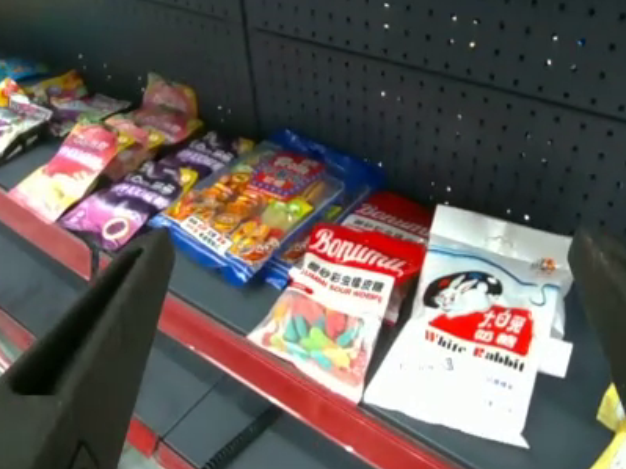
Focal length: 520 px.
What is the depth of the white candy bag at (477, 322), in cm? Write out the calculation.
Physical size ≈ 14.4 cm
Opposite edges: (414, 303), (570, 352)
Size in pixels = √((570 − 414)² + (352 − 303)²) = 164 px
Depth = focal length × physical size / size in pixels = 520 × 14.4 / 164 = 45.7 cm
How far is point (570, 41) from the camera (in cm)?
46.6
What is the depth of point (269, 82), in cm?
70.2
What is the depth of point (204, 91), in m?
0.792
